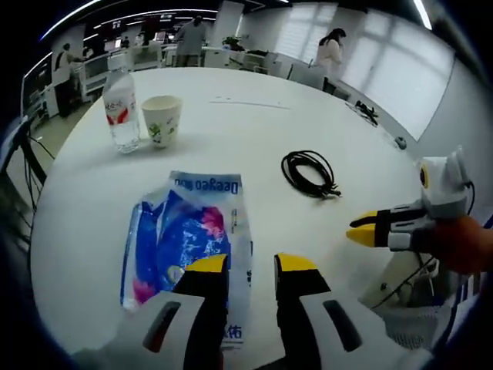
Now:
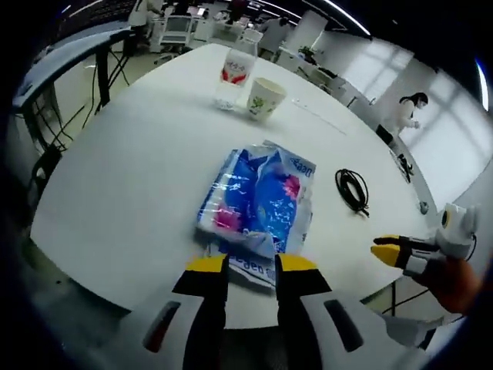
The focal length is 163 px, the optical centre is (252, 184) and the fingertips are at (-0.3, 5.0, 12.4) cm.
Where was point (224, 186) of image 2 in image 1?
[134, 256]
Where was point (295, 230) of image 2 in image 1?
[235, 271]
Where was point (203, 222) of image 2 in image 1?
[126, 306]
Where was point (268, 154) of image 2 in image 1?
[164, 198]
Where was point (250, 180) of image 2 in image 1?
[153, 240]
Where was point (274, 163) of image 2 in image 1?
[176, 204]
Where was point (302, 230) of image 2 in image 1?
[245, 266]
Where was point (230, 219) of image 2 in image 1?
[147, 294]
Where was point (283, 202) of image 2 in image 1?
[208, 244]
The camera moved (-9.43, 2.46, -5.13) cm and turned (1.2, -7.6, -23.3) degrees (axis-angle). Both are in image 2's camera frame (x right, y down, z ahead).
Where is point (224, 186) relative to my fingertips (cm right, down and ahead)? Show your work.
In image 1: (134, 256)
Lens distortion: too large to triangulate
Depth ~ 18.7 cm
Right of the camera = (x - centre x) * depth / focal length = (224 - 252) * 18.7 / 163 = -3.2 cm
Down from the camera = (y - centre y) * depth / focal length = (186 - 184) * 18.7 / 163 = 0.2 cm
From the fingertips = (right, down, depth) - fingertips = (-3.2, 0.2, 18.7) - (-0.3, 5.0, 12.4) = (-2.9, -4.8, 6.3) cm
Between the fingers? no
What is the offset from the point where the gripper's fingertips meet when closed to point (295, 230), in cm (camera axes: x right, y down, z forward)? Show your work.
In image 1: (235, 271)
Lens distortion: too large to triangulate
Depth ~ 21.2 cm
Right of the camera ~ 5.9 cm
Down from the camera ~ 6.3 cm
From the fingertips = (right, down, depth) - fingertips = (5.9, 6.3, 21.2) - (-0.3, 5.0, 12.4) = (6.2, 1.3, 8.8) cm
Between the fingers? no
